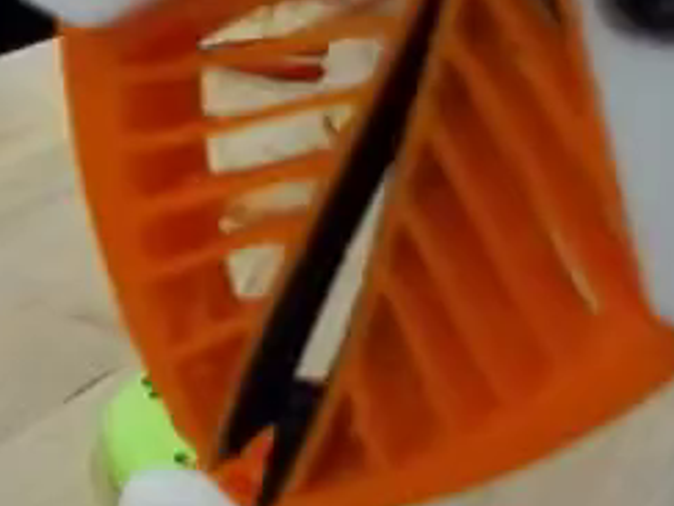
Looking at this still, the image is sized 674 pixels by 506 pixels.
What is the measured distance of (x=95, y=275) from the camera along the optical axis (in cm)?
52.2

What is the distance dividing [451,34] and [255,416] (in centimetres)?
6.4

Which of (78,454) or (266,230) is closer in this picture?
(266,230)

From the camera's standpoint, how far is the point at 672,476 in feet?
1.36

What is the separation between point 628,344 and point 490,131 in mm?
30

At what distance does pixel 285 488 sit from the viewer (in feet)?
0.47

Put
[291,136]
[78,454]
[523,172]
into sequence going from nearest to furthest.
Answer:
1. [523,172]
2. [78,454]
3. [291,136]

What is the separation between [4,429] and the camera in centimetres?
41.6

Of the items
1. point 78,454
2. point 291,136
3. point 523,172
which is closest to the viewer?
point 523,172

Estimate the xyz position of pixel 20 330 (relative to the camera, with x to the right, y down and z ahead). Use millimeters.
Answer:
(-147, 37, 475)

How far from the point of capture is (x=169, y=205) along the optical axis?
0.455 ft

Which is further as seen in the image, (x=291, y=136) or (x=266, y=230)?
(x=291, y=136)

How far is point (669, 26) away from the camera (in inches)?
4.06

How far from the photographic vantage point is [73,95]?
13.9cm

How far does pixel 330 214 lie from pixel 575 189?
0.105 feet

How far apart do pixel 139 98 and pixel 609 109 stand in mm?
61

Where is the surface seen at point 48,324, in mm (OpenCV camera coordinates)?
(-136, 35, 481)

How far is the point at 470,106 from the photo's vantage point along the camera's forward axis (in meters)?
0.12

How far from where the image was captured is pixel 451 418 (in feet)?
0.43

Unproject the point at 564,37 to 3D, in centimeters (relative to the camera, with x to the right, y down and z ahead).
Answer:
(2.5, -2.4, 11.3)

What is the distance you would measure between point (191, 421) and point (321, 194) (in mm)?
43
